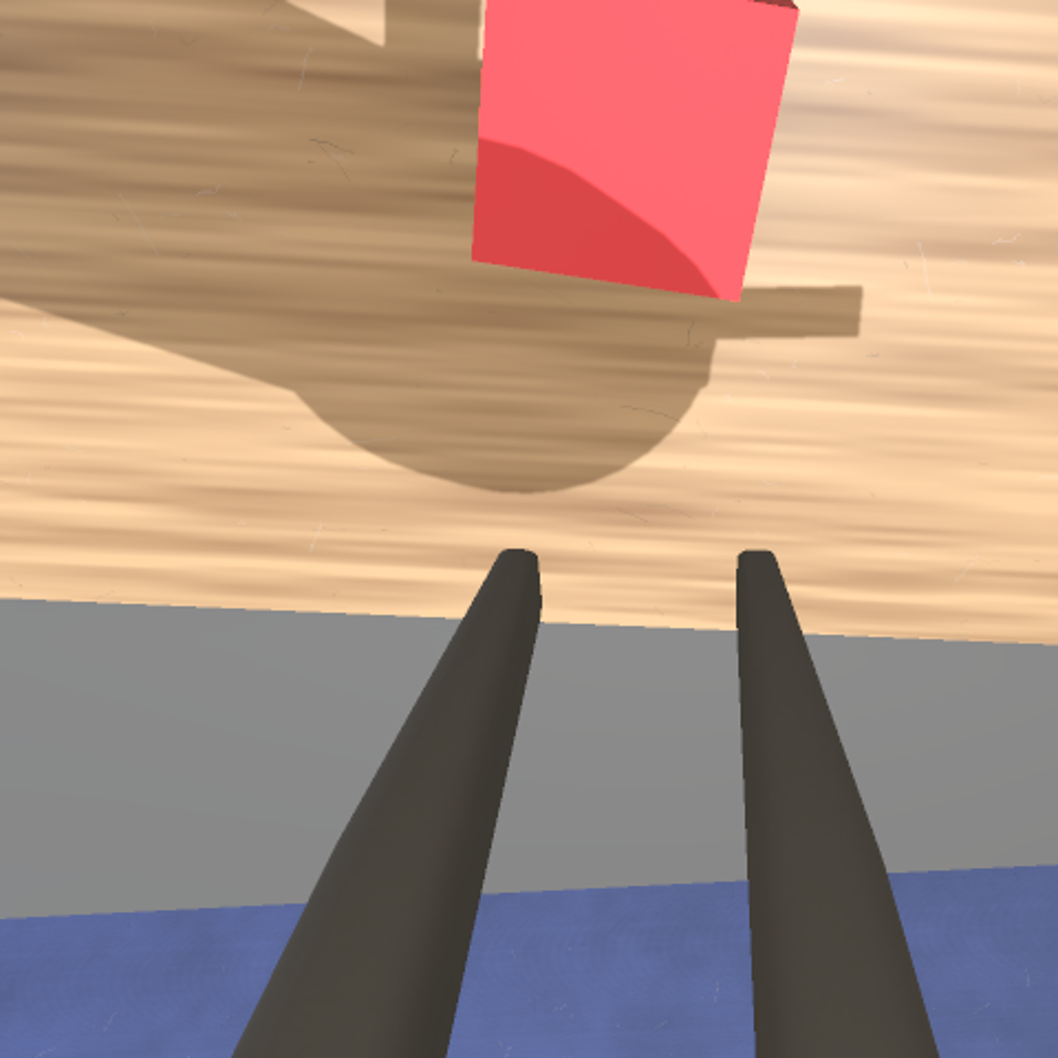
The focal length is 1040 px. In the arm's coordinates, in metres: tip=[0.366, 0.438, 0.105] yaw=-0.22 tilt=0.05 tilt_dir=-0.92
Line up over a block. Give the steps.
Block: pixel (629, 137)
Spot straight below the gripper: (644, 373)
Offset right in the image ≈ 0.000 m
Offset up in the image ≈ 0.058 m
Image right, in the arm's axes = (cos(yaw), sin(yaw)) = (cos(-0.22), sin(-0.22)) = (0.976, -0.218)
Image up, in the arm's axes = (-sin(yaw), cos(yaw)) = (0.218, 0.976)
Move = offset right × image right + offset up × image up = 0.000 × (0.976, -0.218) + 0.058 × (0.218, 0.976) = (0.013, 0.057) m
New position = tip + move = (0.366, 0.438) + (0.013, 0.057) = (0.379, 0.495) m
Length of the move = √(0.013² + 0.057²) = 0.058 m
Already lined up (within 0.02 m)? 0.058 ≥ 0.02, so no
